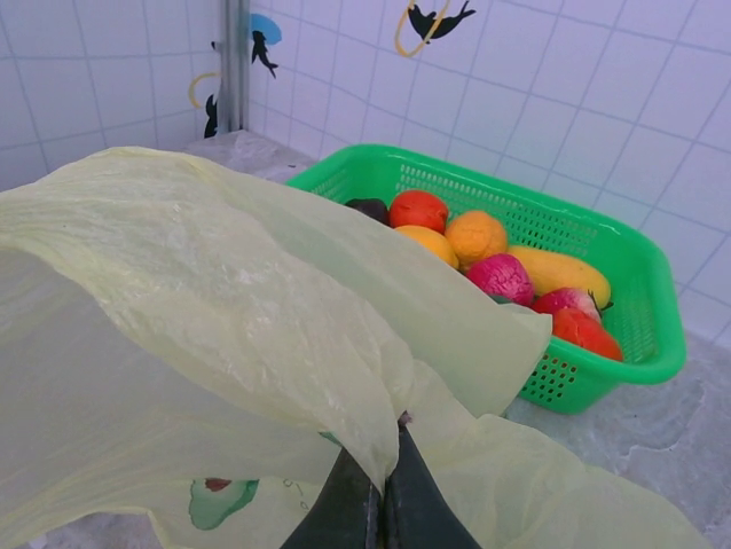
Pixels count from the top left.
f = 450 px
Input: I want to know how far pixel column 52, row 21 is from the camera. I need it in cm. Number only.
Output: 55.1
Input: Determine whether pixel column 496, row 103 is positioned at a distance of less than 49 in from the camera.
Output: yes
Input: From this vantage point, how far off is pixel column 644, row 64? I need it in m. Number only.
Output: 0.470
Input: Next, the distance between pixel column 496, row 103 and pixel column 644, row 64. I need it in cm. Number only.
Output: 16.5
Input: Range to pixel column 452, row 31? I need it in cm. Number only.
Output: 56.9
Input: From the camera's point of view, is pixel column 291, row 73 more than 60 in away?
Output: no
